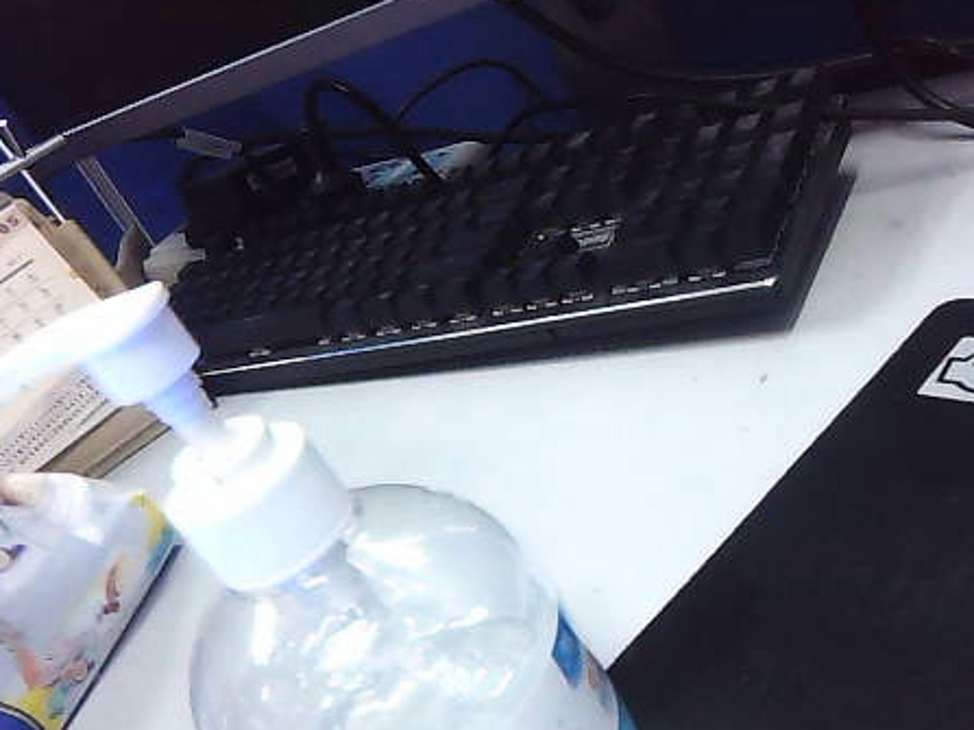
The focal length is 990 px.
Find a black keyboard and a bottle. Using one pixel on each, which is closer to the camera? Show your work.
Black keyboard: pixel (674, 221), depth ≈ 40.4 cm
Bottle: pixel (404, 700), depth ≈ 19.5 cm
Compare the depths: 19.5 < 40.4
Closer to the camera: bottle
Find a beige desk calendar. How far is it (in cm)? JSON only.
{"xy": [5, 273], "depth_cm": 51.6}
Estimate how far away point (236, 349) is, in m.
0.55
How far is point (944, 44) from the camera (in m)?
0.48
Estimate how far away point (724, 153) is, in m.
0.42
